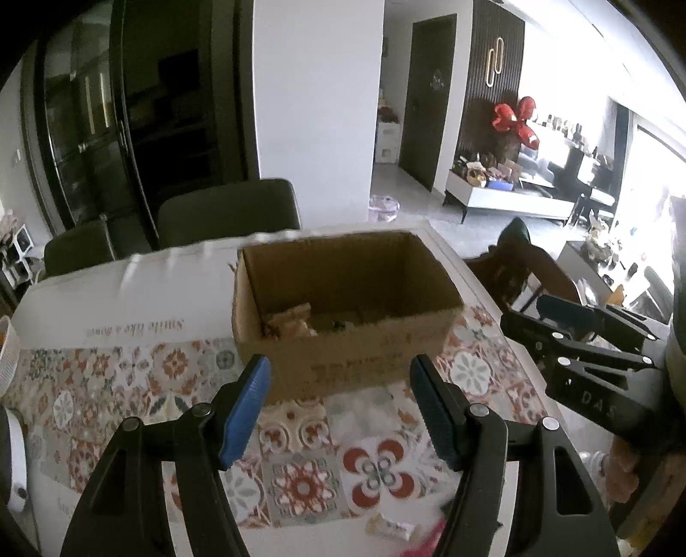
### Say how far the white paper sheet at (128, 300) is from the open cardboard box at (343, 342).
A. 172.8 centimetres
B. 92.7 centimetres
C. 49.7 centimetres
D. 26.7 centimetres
C

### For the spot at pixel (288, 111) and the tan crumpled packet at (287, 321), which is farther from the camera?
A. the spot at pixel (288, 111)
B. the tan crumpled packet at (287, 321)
A

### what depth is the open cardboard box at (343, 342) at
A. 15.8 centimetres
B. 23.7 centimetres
B

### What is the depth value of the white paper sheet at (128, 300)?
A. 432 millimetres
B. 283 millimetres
A

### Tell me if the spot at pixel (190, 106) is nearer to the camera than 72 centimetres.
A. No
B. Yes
A

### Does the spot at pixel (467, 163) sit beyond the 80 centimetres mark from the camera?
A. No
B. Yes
B

